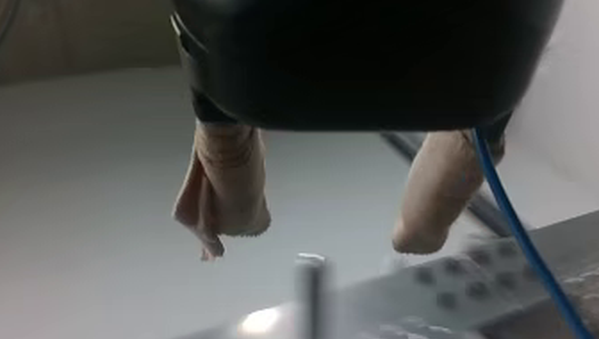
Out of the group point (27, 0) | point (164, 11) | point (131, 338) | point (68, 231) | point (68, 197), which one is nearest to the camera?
point (131, 338)

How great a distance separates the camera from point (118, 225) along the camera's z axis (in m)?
1.548

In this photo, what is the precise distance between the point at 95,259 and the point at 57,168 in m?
0.482

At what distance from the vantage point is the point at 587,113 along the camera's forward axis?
1.673 m

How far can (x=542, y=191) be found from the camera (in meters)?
1.719

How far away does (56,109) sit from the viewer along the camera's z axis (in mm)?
2094

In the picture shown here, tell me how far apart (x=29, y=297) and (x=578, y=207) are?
1.562 meters

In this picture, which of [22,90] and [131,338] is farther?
[22,90]

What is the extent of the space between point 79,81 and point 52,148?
559mm

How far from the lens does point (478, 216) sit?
582 millimetres

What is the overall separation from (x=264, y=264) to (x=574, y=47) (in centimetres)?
115.5

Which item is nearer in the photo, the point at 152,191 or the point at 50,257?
the point at 50,257

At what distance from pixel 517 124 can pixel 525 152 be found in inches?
4.25

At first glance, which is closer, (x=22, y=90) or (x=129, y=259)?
(x=129, y=259)

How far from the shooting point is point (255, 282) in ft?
4.490

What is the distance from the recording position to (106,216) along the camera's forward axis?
1576mm

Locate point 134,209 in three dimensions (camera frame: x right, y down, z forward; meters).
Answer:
(-0.487, 0.119, 1.607)

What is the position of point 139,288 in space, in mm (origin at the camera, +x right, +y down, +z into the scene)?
(-397, 295, 1348)

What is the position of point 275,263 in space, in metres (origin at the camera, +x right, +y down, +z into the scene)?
(-0.064, 0.248, 1.428)

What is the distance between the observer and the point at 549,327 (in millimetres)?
404

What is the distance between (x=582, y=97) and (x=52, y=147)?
5.701 ft

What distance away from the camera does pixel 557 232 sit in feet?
1.665

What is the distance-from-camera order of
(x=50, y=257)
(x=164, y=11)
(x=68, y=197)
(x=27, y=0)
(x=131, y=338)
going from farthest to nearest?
(x=164, y=11) > (x=27, y=0) > (x=68, y=197) > (x=50, y=257) > (x=131, y=338)
